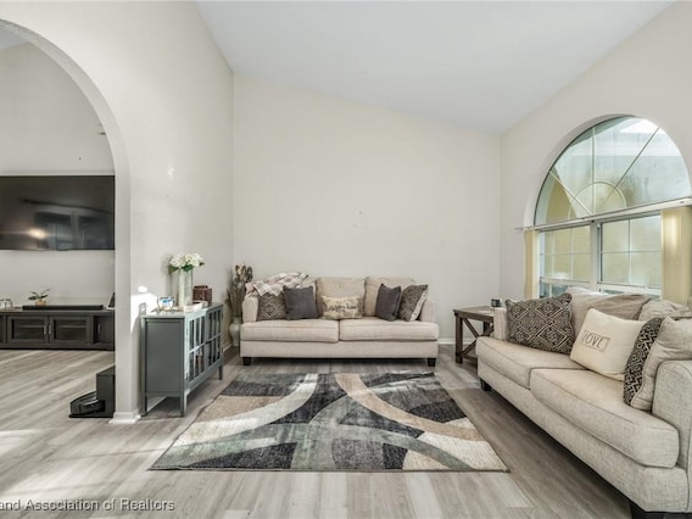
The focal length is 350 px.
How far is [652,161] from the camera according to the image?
2.65 m

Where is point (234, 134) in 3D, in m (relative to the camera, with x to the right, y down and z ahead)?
(-1.59, -1.78, 4.91)

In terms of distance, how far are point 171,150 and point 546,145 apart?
12.7ft

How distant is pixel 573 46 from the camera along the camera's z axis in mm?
2923

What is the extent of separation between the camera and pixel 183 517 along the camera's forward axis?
1544 millimetres

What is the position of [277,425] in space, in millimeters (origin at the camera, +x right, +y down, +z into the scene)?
(-485, 1170, 2424)

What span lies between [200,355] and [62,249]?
322 cm

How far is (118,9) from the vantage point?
2.41 m

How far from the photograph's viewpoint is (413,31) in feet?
10.6

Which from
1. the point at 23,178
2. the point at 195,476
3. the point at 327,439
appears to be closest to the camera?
the point at 195,476

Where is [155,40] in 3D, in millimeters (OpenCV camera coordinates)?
(-1586, -1816, 2856)

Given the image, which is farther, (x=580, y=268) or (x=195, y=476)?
(x=580, y=268)

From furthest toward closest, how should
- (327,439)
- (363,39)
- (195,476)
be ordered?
1. (363,39)
2. (327,439)
3. (195,476)

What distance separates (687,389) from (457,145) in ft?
13.4

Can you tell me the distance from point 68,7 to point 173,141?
1189 millimetres

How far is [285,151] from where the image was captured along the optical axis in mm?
4921

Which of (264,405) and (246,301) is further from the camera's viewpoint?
(246,301)

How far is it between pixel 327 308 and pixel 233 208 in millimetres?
1983

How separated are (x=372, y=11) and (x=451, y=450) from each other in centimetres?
358

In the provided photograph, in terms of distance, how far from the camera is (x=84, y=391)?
305 centimetres

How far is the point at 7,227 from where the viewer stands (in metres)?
4.57

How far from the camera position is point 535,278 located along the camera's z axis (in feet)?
13.4

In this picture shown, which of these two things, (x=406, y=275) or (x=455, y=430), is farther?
(x=406, y=275)
